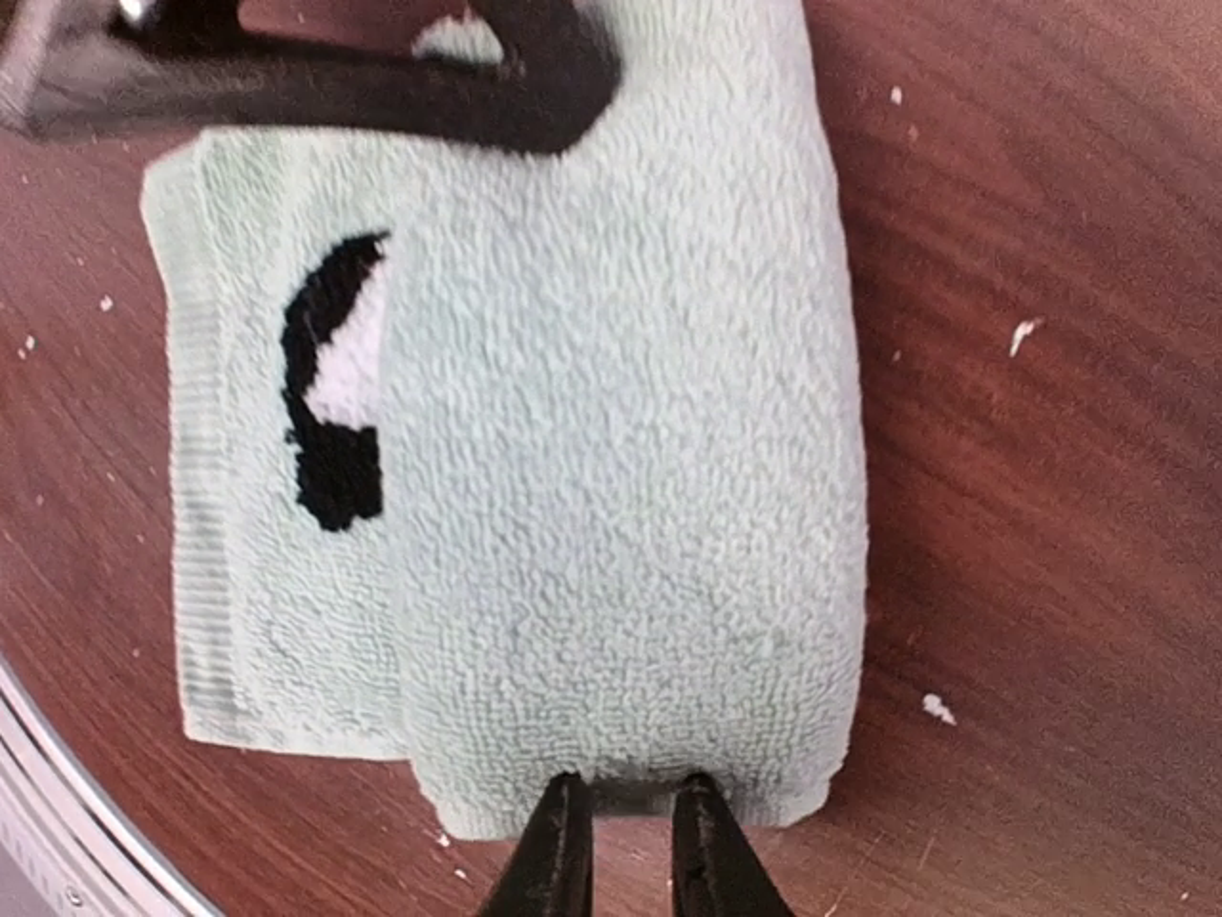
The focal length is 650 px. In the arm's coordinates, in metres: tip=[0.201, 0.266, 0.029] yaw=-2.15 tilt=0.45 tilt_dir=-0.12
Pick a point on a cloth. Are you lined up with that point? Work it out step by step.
Cloth: pixel (520, 469)
Going straight down, the gripper lands at: (631, 801)
Error right in the picture ~ -0.013 m
Error up in the picture ~ 0.053 m
Picture right, in the arm's axes = (cos(yaw), sin(yaw)) = (cos(-2.15), sin(-2.15)) = (-0.547, -0.837)
Picture up, in the arm's axes = (-sin(yaw), cos(yaw)) = (0.837, -0.547)
Move = error right * picture right + error up * picture up = -0.013 * (-0.547, -0.837) + 0.053 * (0.837, -0.547) = (0.051, -0.018) m
Goal = tip + move = (0.201, 0.266) + (0.051, -0.018) = (0.252, 0.248) m
Distance to move = sqrt(0.051**2 + (-0.018)**2) = 0.054 m
Lined up (within 0.02 m)? 0.054 >= 0.02, so no
